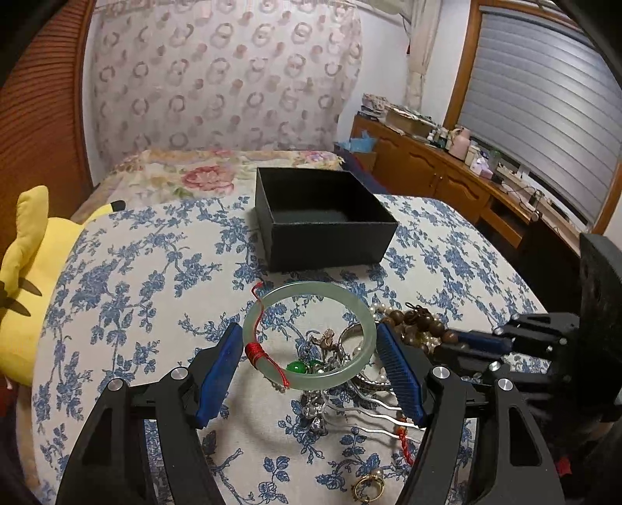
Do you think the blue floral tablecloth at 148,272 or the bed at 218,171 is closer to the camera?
The blue floral tablecloth, it seems.
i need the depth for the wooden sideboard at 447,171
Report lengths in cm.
125.7 centimeters.
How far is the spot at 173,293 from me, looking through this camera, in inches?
Approximately 7.4 inches.
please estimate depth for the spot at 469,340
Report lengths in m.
Its depth is about 0.141 meters.
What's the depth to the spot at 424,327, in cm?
16.4 centimeters from the camera.
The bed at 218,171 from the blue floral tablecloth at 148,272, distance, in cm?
About 98.6 centimeters.
